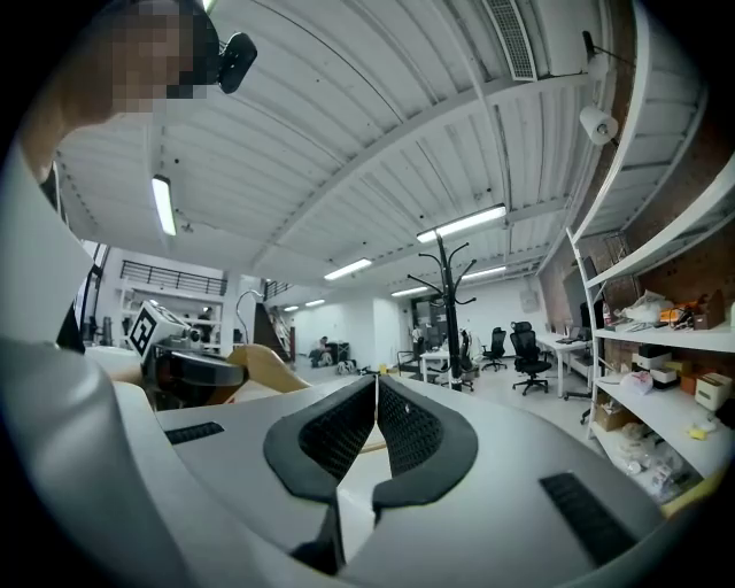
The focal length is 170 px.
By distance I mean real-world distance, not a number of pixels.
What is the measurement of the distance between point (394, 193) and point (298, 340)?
5.67 meters

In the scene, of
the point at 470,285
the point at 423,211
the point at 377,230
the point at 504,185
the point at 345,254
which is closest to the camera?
the point at 504,185

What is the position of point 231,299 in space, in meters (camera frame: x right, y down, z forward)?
(-2.927, 0.135, 3.025)

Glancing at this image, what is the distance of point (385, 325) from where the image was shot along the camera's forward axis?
16.555 ft

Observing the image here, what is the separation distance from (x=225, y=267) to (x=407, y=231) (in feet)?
12.44

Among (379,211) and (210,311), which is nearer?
(379,211)

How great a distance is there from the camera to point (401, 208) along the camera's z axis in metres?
2.18

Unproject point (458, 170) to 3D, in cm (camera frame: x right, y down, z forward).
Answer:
(93.7, -132.4, 153.4)

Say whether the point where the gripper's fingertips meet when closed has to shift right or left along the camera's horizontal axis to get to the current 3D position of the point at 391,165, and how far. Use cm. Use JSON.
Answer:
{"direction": "right", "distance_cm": 19.9}

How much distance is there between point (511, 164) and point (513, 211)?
37.47 inches

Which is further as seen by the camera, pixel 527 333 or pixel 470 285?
pixel 470 285

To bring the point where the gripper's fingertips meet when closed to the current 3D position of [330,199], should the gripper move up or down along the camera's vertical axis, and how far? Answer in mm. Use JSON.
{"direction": "up", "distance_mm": 1050}

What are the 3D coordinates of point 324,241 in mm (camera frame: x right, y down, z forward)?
(-839, -896, 2918)

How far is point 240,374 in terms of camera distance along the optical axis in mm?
162

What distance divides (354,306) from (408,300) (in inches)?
64.97

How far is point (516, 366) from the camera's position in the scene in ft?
7.28

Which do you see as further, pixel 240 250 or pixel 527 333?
pixel 240 250

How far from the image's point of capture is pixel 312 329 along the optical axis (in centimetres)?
560.0

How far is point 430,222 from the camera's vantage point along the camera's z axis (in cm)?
249.8

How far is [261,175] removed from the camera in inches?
57.45

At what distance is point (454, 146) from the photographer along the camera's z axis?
4.126ft

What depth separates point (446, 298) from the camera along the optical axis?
2.580 ft

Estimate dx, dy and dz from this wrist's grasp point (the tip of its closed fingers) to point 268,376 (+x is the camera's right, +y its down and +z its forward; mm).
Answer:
(-120, 49, 75)

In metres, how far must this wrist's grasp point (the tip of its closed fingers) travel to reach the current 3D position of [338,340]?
5.39

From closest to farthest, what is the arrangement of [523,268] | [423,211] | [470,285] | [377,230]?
[423,211] → [377,230] → [523,268] → [470,285]

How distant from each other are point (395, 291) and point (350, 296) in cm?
137.9

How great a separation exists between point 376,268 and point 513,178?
289.2cm
